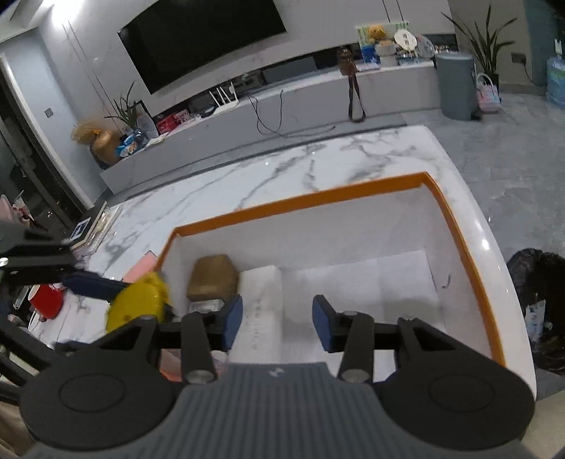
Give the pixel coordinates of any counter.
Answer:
(x=318, y=155)
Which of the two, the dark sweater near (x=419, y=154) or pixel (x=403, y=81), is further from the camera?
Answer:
I can't find the dark sweater in this picture.
